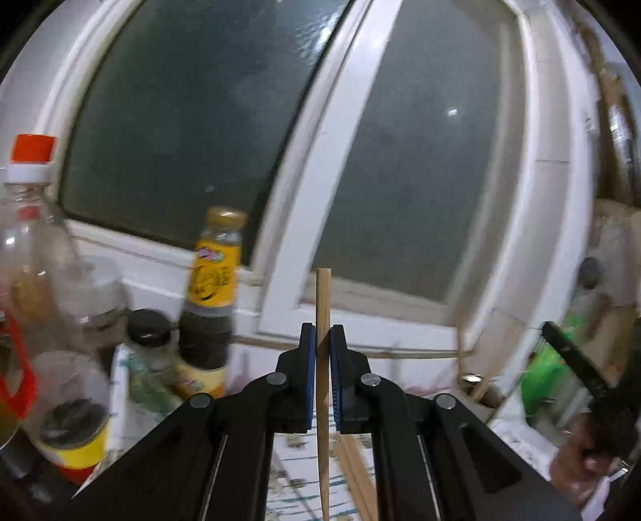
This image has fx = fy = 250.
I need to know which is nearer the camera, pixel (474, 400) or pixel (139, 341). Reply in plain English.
Pixel (139, 341), it seems.
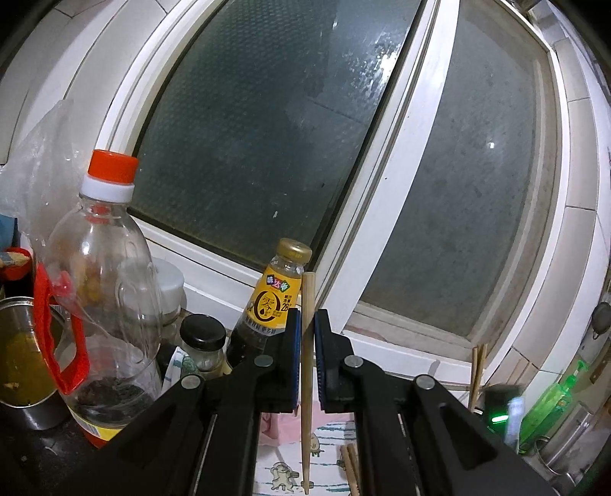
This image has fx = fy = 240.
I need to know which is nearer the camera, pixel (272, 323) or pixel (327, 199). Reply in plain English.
Pixel (272, 323), it seems.
